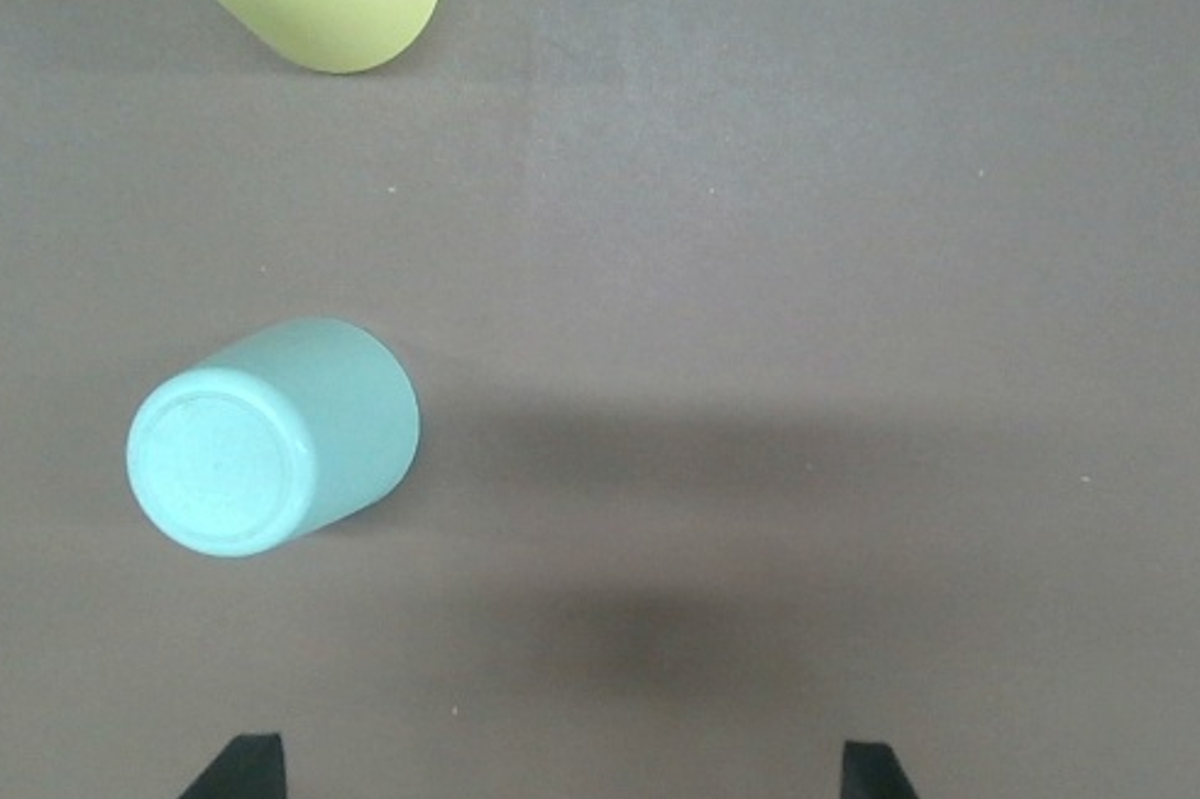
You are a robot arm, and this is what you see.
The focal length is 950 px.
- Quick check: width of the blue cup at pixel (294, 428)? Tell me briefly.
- That'd be about 59 millimetres.
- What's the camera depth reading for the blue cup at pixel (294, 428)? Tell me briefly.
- Around 268 millimetres.
